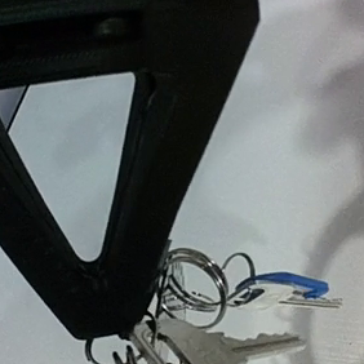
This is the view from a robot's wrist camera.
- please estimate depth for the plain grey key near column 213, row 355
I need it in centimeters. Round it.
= 10
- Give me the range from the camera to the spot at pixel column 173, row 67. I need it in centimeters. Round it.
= 7
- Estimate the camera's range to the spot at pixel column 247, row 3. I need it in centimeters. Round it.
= 7
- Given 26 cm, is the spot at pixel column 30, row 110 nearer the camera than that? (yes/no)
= No.
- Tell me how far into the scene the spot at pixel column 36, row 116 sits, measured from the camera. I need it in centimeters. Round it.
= 60
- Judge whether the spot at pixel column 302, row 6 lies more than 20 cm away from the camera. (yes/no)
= Yes.
